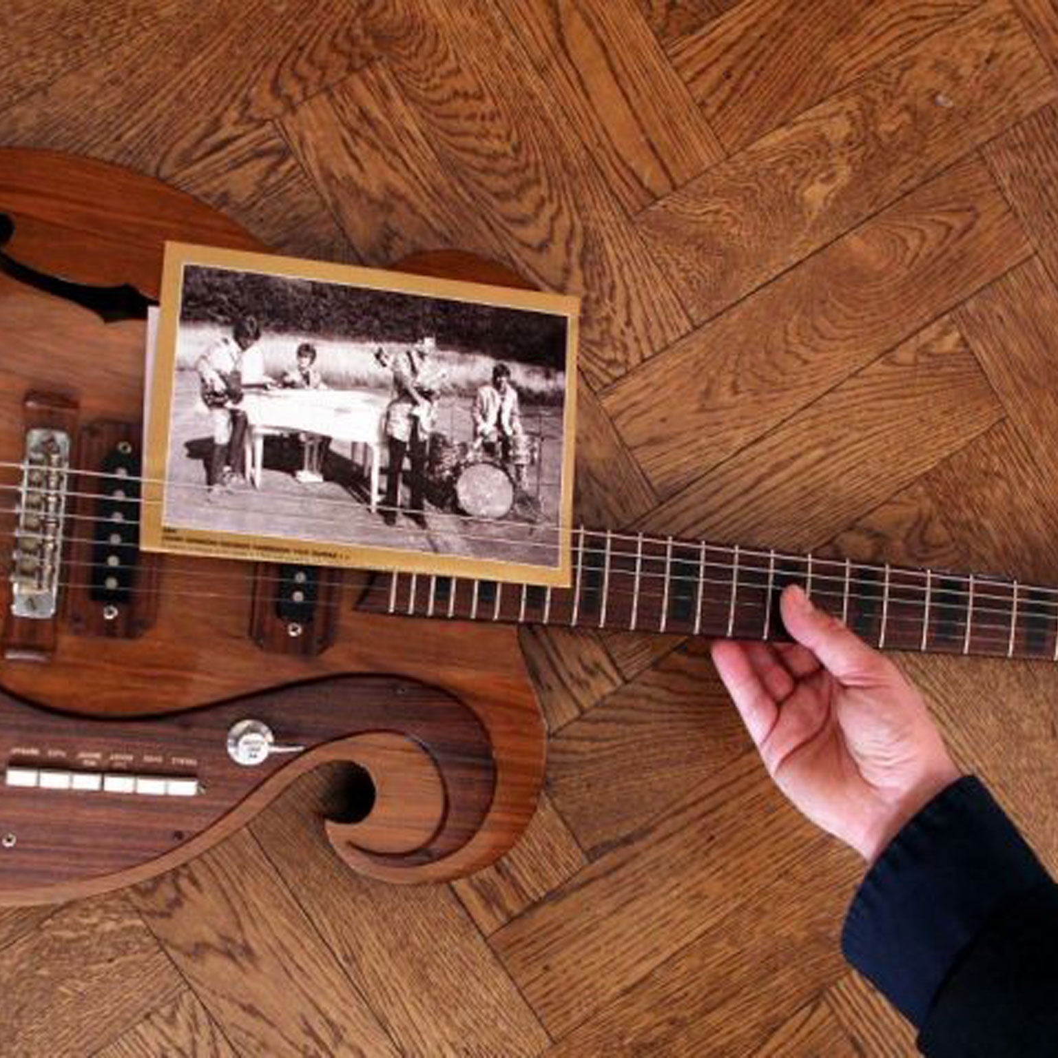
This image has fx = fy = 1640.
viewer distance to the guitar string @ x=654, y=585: 37.6 inches
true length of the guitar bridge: 3.9 inches
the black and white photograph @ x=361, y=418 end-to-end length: 9.2 inches
